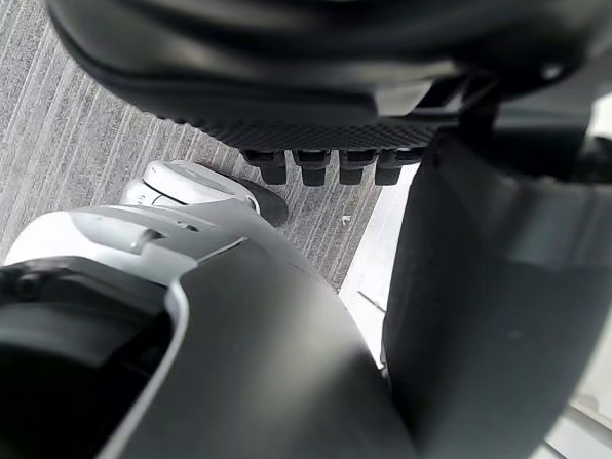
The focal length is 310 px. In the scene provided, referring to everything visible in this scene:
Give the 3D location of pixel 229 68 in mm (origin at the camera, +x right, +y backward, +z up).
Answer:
(-14, -57, 29)

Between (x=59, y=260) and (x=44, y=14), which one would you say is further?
(x=44, y=14)

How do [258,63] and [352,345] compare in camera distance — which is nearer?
[258,63]

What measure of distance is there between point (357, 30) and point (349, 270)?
0.58m

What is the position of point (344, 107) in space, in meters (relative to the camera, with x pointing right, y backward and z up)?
(0.008, -0.063, 0.025)

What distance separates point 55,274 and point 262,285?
0.04 metres

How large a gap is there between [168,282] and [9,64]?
71.5cm

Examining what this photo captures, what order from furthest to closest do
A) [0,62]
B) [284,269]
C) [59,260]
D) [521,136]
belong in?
[0,62] > [284,269] > [59,260] > [521,136]

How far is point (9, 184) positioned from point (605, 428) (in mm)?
789

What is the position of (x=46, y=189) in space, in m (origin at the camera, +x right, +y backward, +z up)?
(-0.451, -0.557, 0.069)

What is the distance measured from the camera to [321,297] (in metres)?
0.09

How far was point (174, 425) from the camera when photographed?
4.4 cm

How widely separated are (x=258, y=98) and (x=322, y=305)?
5.7 centimetres

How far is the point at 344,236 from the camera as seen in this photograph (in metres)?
0.62

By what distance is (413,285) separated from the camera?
0.06 meters

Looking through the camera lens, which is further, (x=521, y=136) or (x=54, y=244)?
(x=54, y=244)

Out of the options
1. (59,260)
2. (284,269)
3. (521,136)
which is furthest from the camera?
(284,269)

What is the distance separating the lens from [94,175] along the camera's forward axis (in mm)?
564

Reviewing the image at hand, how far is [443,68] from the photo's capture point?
51mm

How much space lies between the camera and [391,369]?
0.232ft

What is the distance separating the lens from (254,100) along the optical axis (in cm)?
6.4

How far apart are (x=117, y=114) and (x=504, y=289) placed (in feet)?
2.18

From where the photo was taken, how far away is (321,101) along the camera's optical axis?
61mm
